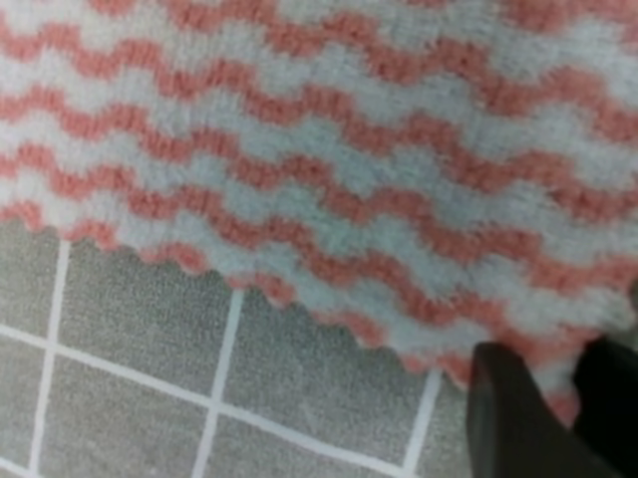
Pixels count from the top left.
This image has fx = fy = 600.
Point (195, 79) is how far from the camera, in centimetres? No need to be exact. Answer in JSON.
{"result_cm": 14}
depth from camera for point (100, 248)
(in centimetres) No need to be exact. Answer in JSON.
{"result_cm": 15}
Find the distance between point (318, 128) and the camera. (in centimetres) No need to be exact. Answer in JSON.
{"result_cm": 13}
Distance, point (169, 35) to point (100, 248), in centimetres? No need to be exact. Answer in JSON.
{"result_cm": 5}
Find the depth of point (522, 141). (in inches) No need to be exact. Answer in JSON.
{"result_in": 5}
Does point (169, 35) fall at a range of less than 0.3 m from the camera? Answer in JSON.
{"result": true}
